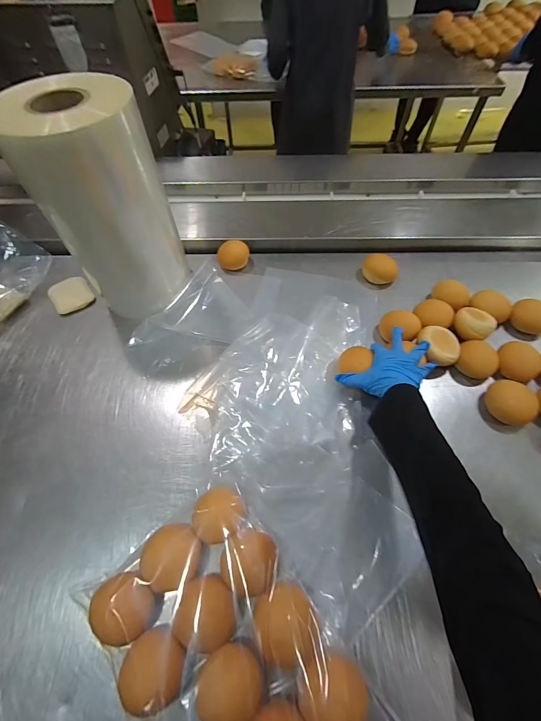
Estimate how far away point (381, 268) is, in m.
0.712
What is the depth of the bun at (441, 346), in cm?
61.5
